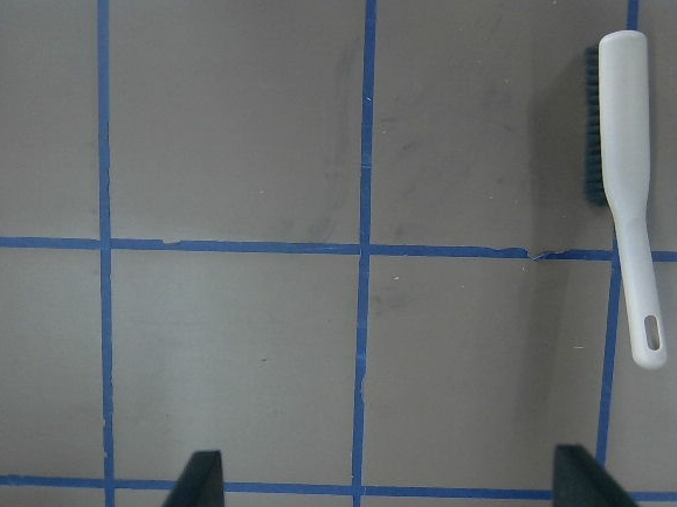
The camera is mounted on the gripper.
How far off is the spot at pixel <559, 48> from whoever took this picture? about 0.488 m
Where along the depth axis is the spot at pixel <54, 290>, counting from the camera? about 0.520 m
For this image, determine the depth of the spot at pixel <206, 42>. about 0.496 m
From the viewpoint of this shot, is the spot at pixel <256, 32> under 0.68 m away? (Y/N) Y
Depth reading at the spot at pixel <172, 286>? about 0.517 m
distance camera the spot at pixel <350, 94> about 0.497 m
